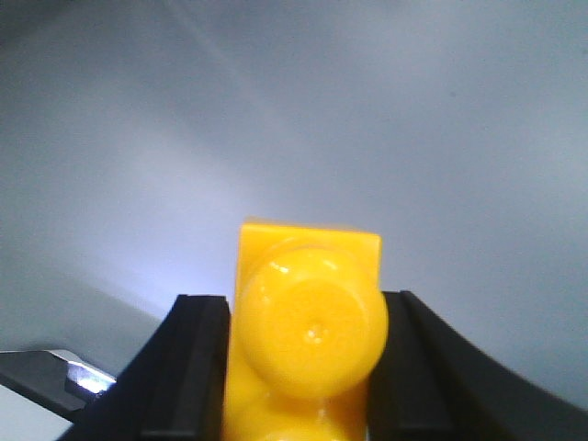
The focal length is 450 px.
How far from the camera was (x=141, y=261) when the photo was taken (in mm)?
1025

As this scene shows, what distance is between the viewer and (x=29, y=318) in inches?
37.91

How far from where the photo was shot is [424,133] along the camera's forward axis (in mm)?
1205

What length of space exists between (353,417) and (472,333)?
104.8 centimetres

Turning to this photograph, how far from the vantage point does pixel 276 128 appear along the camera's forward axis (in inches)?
45.89

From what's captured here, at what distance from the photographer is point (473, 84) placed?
1.27 meters

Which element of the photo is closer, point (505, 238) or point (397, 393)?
point (397, 393)

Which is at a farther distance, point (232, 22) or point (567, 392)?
point (232, 22)

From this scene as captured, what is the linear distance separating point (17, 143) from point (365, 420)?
1.18 metres

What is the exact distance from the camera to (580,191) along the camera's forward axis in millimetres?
1189

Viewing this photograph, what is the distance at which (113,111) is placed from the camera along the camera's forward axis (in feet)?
3.69

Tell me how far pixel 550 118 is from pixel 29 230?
1336 millimetres

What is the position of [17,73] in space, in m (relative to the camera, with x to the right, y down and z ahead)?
(-0.669, -0.327, 1.122)

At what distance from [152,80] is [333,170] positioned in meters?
0.51

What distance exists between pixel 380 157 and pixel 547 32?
0.67 meters

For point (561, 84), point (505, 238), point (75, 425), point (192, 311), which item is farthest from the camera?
point (561, 84)

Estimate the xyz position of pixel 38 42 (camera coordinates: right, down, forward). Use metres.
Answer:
(-0.638, -0.413, 1.155)

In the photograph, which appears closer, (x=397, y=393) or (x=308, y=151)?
(x=397, y=393)

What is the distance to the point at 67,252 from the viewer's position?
3.316 ft

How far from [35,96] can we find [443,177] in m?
1.02

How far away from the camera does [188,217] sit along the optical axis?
3.500ft

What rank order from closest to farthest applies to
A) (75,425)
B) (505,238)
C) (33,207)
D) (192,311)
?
1. (75,425)
2. (192,311)
3. (33,207)
4. (505,238)

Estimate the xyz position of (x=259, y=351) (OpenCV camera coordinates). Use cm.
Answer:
(-0.7, 3.2, 10.0)
